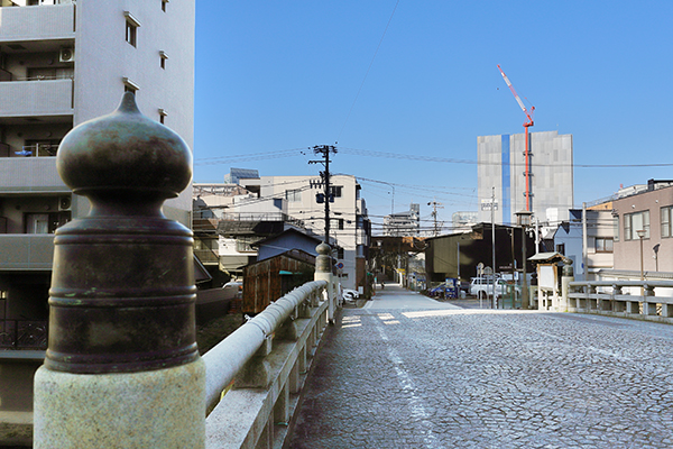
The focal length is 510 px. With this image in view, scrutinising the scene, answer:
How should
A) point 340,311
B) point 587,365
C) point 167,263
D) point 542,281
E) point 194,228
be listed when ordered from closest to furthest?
point 167,263 < point 587,365 < point 340,311 < point 542,281 < point 194,228

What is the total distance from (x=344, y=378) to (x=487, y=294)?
43084mm

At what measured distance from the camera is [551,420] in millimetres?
4973

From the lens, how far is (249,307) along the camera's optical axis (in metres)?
28.8

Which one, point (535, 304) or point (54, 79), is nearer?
point (54, 79)

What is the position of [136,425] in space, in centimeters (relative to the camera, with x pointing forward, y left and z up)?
(152, 60, -60)

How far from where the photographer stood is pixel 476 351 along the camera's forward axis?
8875 millimetres

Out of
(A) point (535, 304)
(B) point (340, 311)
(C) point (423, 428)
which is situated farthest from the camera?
(A) point (535, 304)

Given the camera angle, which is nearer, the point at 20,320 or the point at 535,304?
the point at 20,320

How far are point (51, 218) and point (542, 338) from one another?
1890 centimetres

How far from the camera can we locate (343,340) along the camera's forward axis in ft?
35.7

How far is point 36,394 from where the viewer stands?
155cm

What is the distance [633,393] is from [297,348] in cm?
393

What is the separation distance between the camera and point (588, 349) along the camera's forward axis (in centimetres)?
888

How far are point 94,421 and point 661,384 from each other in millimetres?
6881

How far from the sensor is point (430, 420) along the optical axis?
5121mm

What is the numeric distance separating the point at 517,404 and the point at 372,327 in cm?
788

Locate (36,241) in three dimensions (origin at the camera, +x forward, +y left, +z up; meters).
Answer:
(18.92, 11.20, -0.65)

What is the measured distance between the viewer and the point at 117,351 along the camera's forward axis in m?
1.53

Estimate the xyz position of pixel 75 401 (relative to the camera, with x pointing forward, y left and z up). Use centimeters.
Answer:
(150, 77, -52)

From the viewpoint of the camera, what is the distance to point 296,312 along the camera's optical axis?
6.95m

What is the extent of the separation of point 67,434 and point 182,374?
36 cm

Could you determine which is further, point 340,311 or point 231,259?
point 231,259
